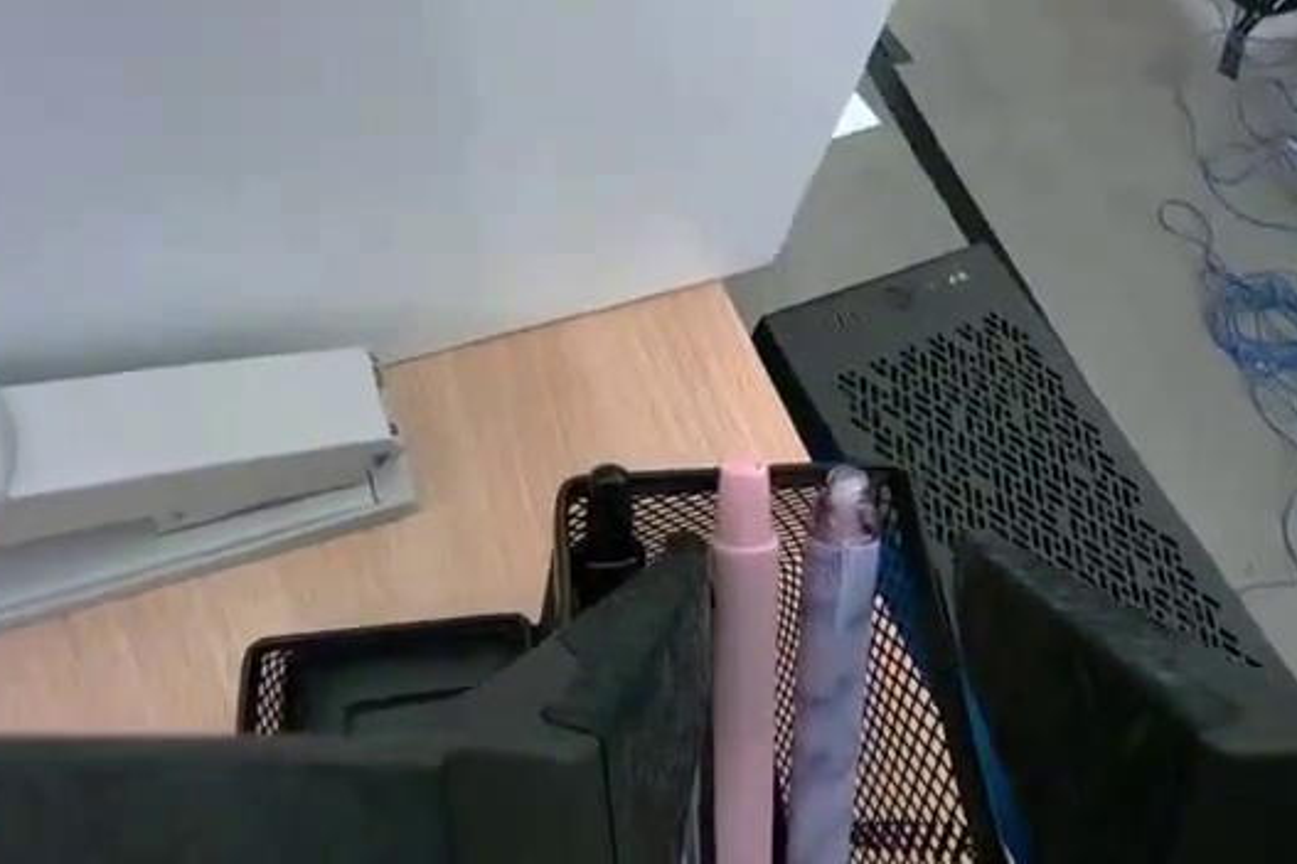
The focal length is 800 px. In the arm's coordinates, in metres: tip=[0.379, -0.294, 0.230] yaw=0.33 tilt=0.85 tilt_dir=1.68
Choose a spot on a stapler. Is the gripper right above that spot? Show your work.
Stapler: pixel (175, 471)
Where the gripper would land: (836, 561)
Error right in the picture ~ -0.109 m
Error up in the picture ~ 0.026 m
Picture right, in the arm's axes = (cos(yaw), sin(yaw)) = (cos(0.33), sin(0.33)) = (0.946, 0.324)
Picture up, in the arm's axes = (-sin(yaw), cos(yaw)) = (-0.324, 0.946)
Move = error right * picture right + error up * picture up = -0.109 * (0.946, 0.324) + 0.026 * (-0.324, 0.946) = (-0.112, -0.011) m
Target = tip + move = (0.379, -0.294) + (-0.112, -0.011) = (0.267, -0.305) m
Length of the move = sqrt((-0.112)**2 + (-0.011)**2) = 0.113 m
Lined up (within 0.02 m)? 0.113 >= 0.02, so no
